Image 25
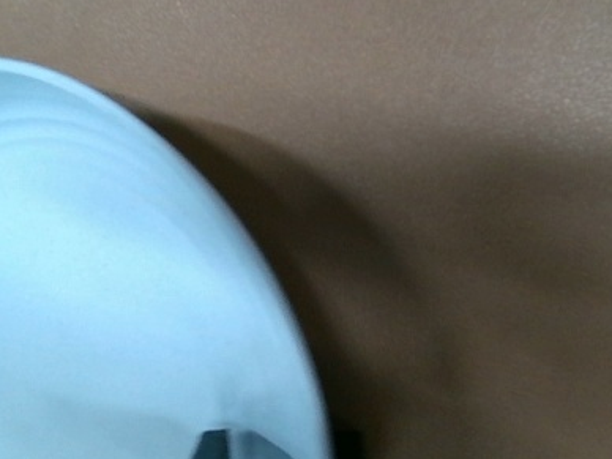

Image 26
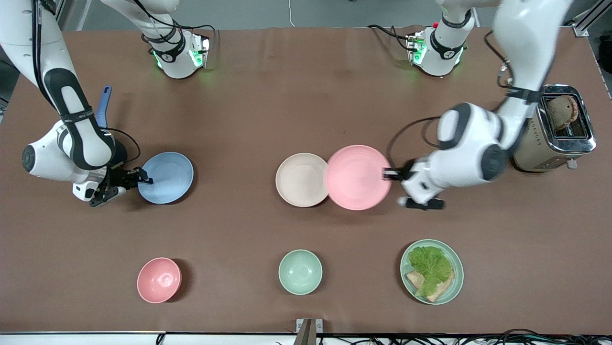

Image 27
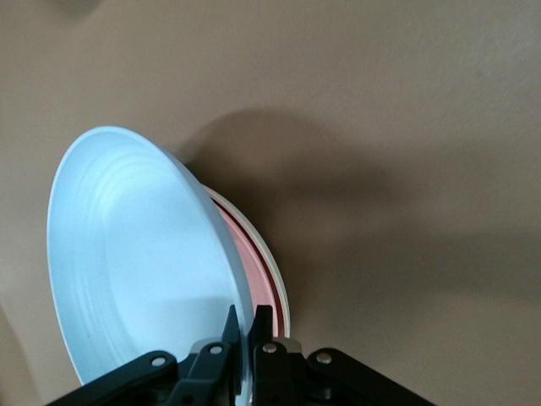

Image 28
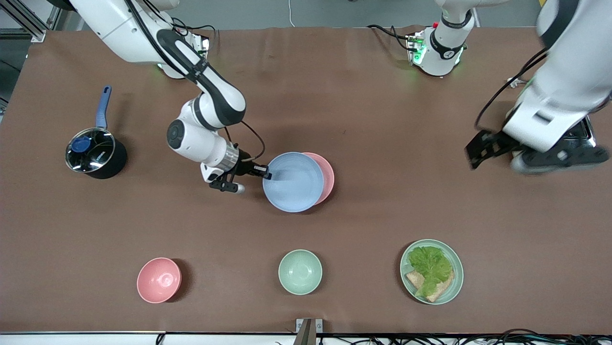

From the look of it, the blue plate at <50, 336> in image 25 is 189 mm from the camera.
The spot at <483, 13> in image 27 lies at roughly 143 mm from the camera.
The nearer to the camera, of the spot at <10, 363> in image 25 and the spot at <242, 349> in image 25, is the spot at <242, 349> in image 25.
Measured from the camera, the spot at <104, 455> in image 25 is 186 mm away.
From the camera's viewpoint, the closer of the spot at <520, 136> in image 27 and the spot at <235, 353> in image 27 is the spot at <235, 353> in image 27.
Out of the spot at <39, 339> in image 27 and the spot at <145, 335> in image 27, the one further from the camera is the spot at <39, 339> in image 27.
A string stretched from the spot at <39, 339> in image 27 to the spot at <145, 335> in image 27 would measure 376 mm.
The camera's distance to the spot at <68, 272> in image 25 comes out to 183 mm.
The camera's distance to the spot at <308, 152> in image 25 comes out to 153 mm.
